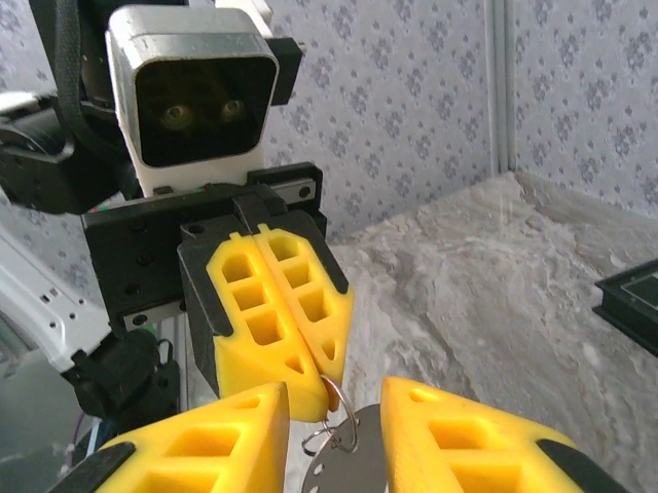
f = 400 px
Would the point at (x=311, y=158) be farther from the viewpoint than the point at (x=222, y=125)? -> Yep
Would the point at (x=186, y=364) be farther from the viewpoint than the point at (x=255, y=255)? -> Yep
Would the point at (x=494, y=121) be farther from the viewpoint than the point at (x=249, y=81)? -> Yep
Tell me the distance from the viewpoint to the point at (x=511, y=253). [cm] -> 61.4 cm
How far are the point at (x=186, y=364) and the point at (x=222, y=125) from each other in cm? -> 52.5 cm
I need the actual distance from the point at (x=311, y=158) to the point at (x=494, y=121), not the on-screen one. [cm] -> 40.2 cm
